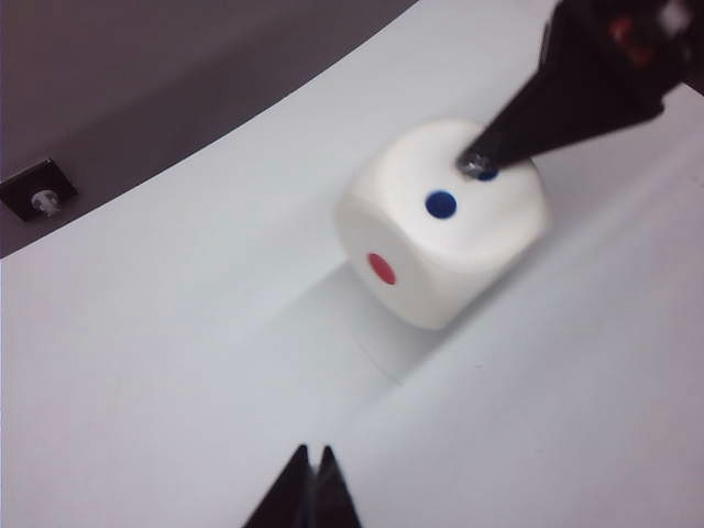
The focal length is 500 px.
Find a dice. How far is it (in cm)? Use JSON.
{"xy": [429, 235], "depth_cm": 22.2}
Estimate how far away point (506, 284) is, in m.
0.35
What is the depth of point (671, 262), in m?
0.36
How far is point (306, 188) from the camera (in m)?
0.38
